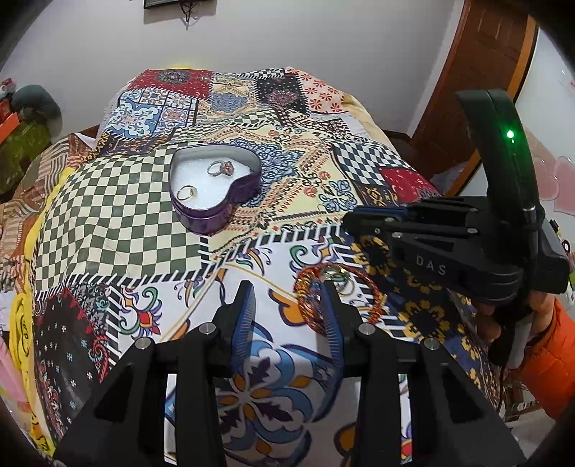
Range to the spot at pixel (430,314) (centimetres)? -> ~12.9 cm
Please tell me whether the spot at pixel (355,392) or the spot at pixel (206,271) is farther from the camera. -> The spot at pixel (206,271)
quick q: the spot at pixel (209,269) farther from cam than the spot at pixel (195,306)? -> Yep
